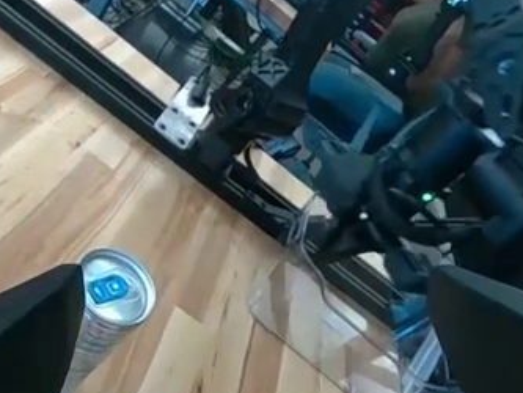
Q1. From where the fingers are now, what move reaches the silver soda can at pixel [121, 296]? Give all three directions.
A1. left: 66 millimetres, down: 98 millimetres and forward: 162 millimetres

